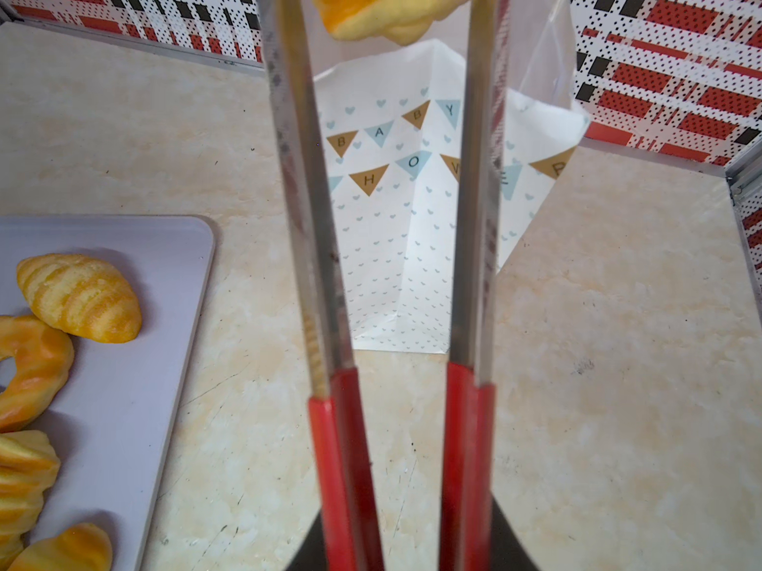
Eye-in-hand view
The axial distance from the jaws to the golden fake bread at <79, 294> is 203 mm.
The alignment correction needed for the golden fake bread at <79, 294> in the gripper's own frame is 293 mm left and 52 mm down.
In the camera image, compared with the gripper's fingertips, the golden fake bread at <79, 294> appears higher.
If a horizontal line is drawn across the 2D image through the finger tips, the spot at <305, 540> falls below it.
